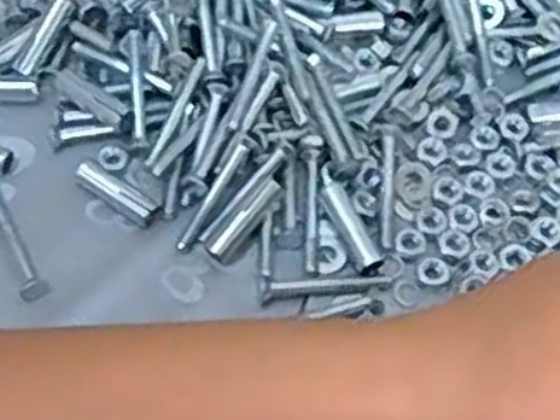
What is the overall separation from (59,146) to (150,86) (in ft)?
0.165

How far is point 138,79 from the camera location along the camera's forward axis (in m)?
0.422

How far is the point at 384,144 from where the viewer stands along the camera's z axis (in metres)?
0.425

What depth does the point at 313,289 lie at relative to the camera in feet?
1.274

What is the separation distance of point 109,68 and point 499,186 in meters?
0.181

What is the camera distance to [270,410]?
29.9cm

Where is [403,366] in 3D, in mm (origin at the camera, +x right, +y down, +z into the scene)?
(37, 48, 297)

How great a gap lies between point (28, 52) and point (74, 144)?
0.051 metres

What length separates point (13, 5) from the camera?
45.1 centimetres

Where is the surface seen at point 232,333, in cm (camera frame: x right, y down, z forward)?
(-1.6, 4.0, 31.1)

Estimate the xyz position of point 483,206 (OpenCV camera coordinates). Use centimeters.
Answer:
(8.6, -0.1, 41.7)

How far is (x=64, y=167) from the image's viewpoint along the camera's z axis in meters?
0.412

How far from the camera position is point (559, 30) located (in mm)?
449

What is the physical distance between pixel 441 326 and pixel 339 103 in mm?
150

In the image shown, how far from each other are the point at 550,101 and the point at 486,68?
0.032 metres

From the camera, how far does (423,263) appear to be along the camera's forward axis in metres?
0.401

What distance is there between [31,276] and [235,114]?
4.38 inches

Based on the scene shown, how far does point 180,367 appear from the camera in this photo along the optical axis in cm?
30.1
